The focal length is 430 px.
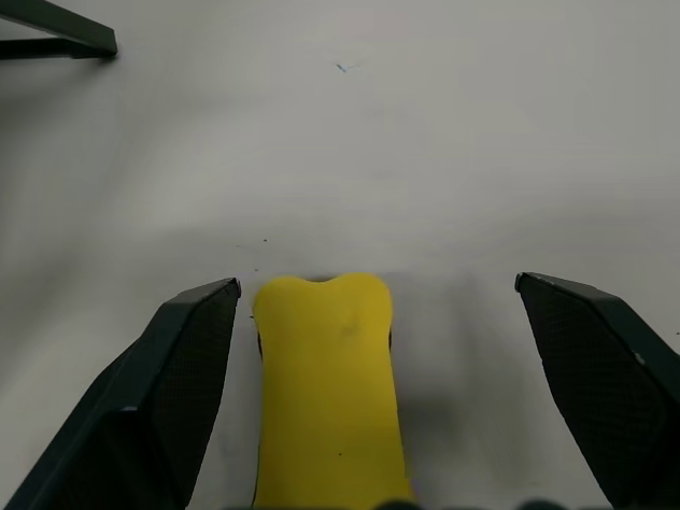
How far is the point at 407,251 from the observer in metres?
0.13

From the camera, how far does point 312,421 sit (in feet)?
0.30

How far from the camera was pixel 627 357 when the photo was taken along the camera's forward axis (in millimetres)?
66

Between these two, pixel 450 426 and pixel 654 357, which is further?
pixel 450 426

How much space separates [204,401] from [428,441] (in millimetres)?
59

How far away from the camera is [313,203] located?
0.14 metres

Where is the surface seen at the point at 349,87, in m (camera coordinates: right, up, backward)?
(0.003, 0.060, -0.152)

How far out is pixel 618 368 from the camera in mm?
68

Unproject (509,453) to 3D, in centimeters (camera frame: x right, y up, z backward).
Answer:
(4.1, -4.8, -10.3)

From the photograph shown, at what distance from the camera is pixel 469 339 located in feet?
0.39

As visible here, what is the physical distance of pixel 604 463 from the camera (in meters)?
0.07

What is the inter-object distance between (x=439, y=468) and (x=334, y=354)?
0.128 feet

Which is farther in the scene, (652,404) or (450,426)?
(450,426)

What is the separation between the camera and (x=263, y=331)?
102 mm

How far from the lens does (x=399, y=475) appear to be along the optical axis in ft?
0.28

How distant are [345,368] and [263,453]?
0.083 ft

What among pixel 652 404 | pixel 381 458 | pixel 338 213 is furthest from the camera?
pixel 338 213

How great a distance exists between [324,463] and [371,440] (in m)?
0.01

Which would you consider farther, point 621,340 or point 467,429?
point 467,429

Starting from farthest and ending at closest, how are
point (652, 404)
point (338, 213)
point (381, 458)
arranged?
point (338, 213) > point (381, 458) > point (652, 404)

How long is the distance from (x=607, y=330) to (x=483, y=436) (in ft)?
0.16

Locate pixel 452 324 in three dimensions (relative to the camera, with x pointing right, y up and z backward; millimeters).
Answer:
(31, -19, -119)

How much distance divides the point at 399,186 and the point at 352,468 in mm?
85
